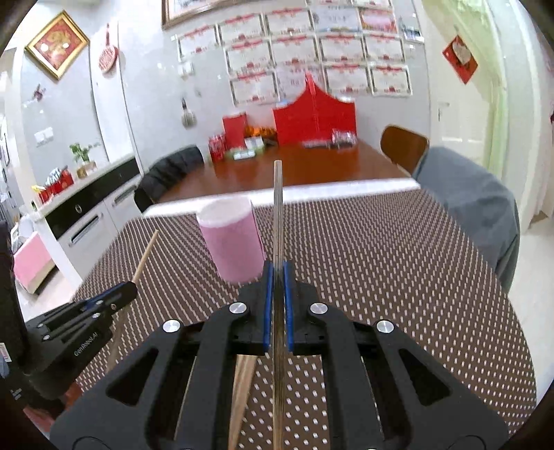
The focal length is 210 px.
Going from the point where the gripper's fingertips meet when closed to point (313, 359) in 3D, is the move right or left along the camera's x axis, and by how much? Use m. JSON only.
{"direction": "right", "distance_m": 0.037}

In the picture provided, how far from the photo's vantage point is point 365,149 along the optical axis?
2.770 feet

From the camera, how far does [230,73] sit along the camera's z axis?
1.05 metres

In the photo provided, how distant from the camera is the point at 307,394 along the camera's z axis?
15.5 centimetres

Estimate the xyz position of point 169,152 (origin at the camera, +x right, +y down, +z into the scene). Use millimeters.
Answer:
(-763, -423, 1319)

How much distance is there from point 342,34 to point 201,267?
4.393ft

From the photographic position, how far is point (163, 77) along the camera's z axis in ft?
3.44

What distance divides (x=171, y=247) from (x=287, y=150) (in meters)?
0.72

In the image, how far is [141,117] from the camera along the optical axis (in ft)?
3.90

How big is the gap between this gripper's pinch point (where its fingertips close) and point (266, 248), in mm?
248

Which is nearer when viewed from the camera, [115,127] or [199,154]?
[199,154]

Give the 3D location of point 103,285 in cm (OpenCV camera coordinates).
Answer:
(-36.8, 15.3, 31.7)

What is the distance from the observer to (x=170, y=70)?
1.03 metres

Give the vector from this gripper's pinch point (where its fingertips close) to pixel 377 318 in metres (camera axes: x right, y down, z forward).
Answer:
(0.121, 0.092, 0.089)

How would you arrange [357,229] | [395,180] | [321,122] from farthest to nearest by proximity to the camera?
[321,122] → [395,180] → [357,229]

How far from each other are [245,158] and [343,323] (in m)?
0.95

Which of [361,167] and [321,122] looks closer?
[361,167]

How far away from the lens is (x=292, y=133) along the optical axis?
1.04m

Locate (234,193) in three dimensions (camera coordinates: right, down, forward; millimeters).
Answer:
(-126, -57, 607)

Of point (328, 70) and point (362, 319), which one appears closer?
point (362, 319)

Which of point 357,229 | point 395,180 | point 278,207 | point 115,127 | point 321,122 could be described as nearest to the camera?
point 278,207

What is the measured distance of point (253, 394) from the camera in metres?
0.16

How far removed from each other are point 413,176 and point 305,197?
0.46 meters

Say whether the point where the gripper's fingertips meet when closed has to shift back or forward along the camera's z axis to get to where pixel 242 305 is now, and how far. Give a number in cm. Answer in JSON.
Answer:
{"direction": "back", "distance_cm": 4.9}

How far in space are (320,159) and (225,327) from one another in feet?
2.54

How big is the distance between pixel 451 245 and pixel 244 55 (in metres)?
1.30

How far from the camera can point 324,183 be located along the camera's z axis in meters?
0.57
